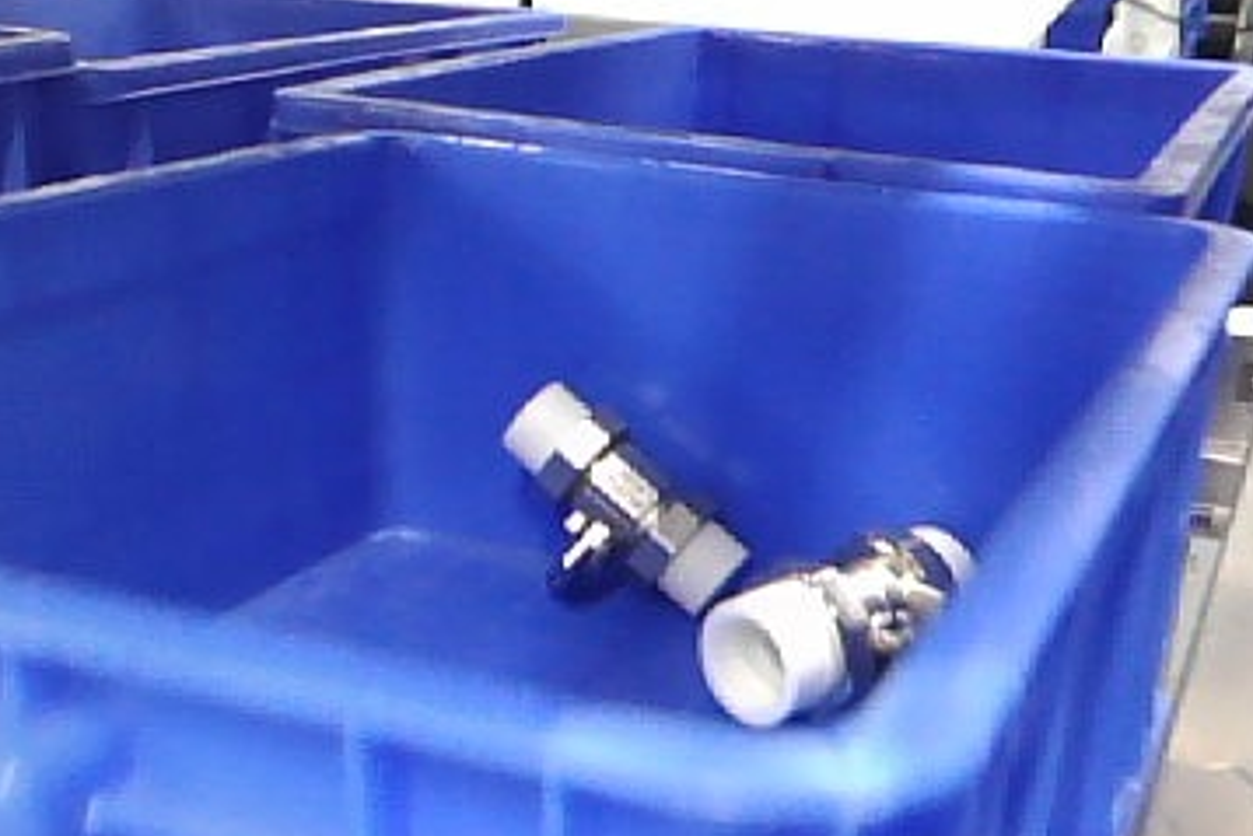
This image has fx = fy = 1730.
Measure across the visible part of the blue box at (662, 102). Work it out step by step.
Physical span ≈ 35.5 cm
Edges: (328, 80), (1243, 141)
Span in pixels = √((1243 - 328)² + (141 - 80)²) = 917 px
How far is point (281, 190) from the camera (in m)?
0.59
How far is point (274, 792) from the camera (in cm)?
22.5
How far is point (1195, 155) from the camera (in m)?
0.62
